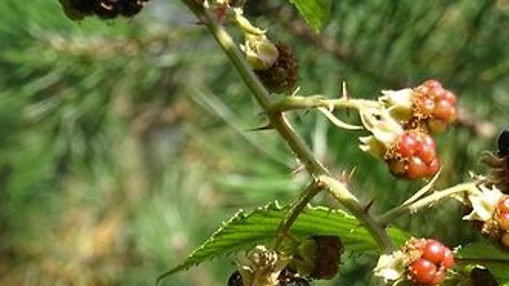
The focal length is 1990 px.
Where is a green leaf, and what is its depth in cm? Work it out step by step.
Location: (269, 225)
Endpoints: (159, 277), (402, 231)
Size in pixels = sqrt((402 - 159)^2 + (277 - 231)^2) = 247 px
Real size ≈ 4.8 cm
Distance from the camera = focal length * real size / size in pixels = 1990 * 4.8 / 247 = 38.7 cm
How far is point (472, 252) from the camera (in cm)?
37.8
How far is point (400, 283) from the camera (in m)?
0.359
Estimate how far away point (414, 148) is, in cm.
36.4
